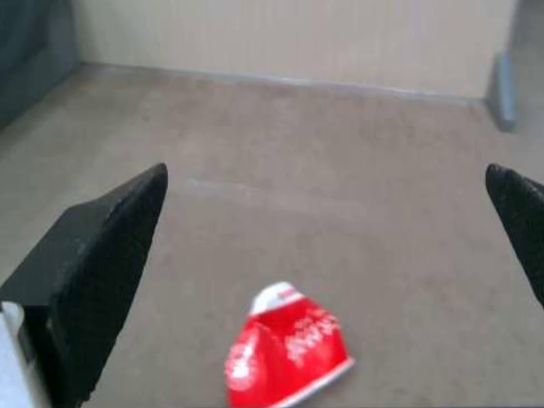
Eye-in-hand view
Operator: Can u tell how long the crushed red-white cup is
Measure in mm. Leave out the unit.
Robot: 151
Operator: How far is the crushed red-white cup from where the picture was taken? Measure in mm. Leave out the unit.
Robot: 468
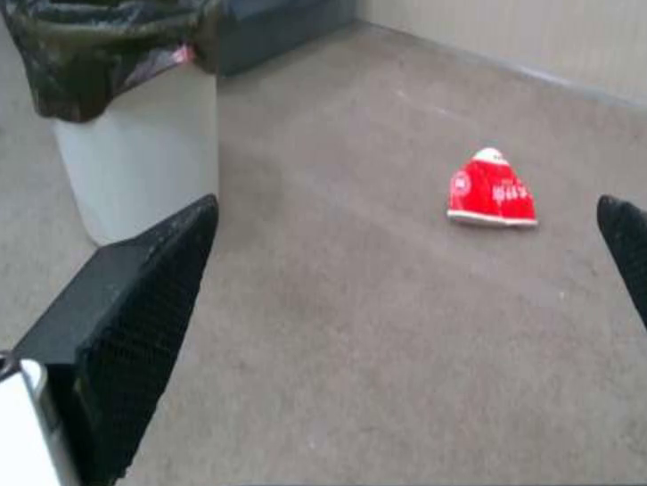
Operator: How far is the crushed red-white cup from where the picture was taken? Measure in mm. Leave out the unit.
Robot: 741
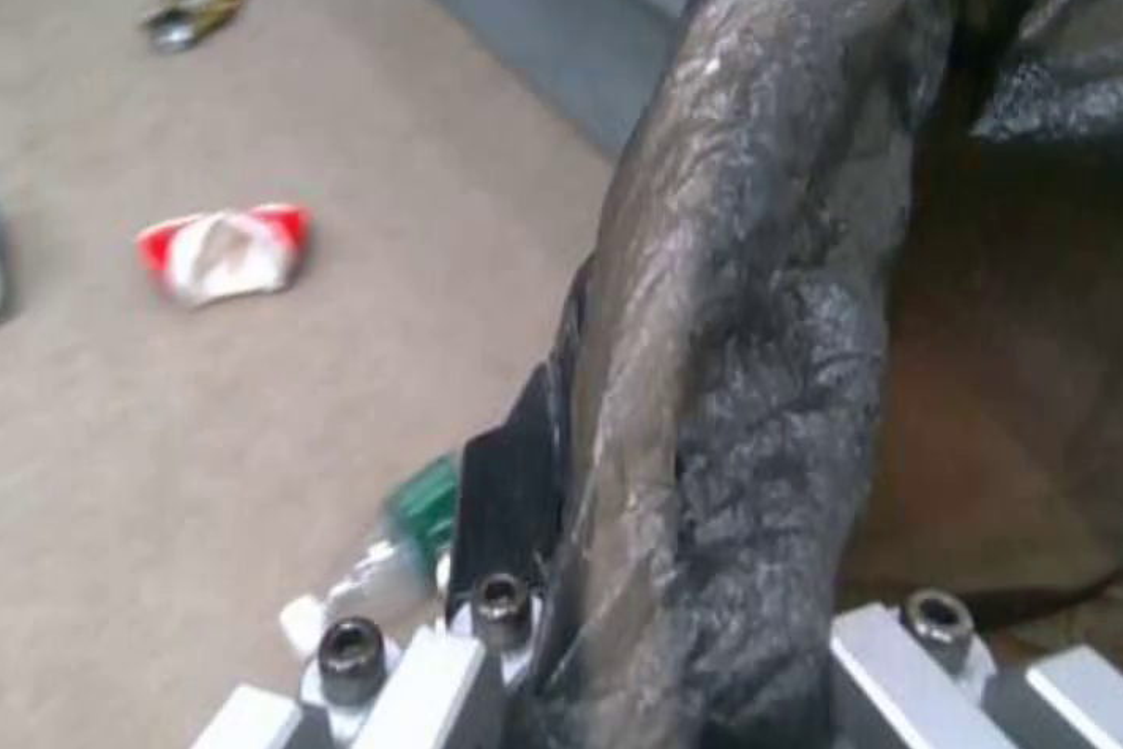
Operator: How far is the bottle @ (386, 583) from where the picture was taken? Measure in mm. Leave out the unit.
Robot: 535
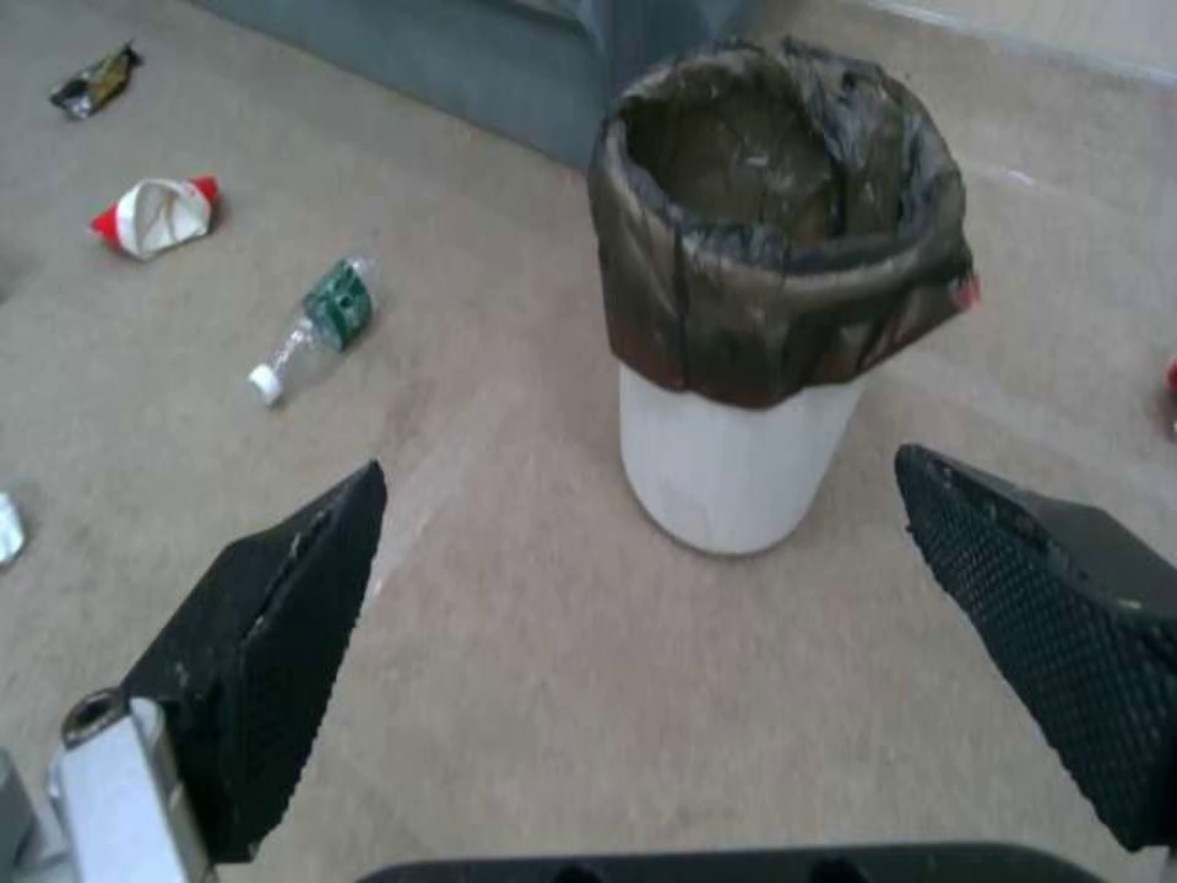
Operator: How far is the bottle from where the picture was taken? Measure in mm. Leave out the unit.
Robot: 664
